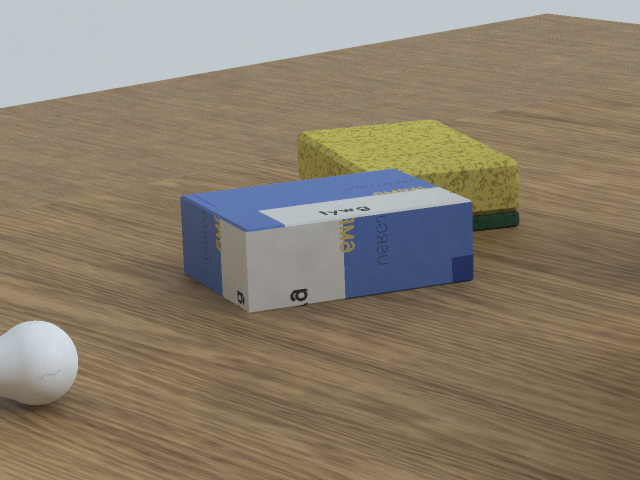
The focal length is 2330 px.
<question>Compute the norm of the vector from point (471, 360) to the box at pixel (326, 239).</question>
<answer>8.9 cm</answer>
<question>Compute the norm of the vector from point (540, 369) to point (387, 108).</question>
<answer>511.0 cm</answer>
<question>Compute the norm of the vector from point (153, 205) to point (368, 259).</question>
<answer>17.8 cm</answer>
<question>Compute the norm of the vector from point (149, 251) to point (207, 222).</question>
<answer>7.1 cm</answer>
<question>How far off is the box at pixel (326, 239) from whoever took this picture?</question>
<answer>79.3 cm</answer>
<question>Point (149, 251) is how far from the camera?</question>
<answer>87.9 cm</answer>
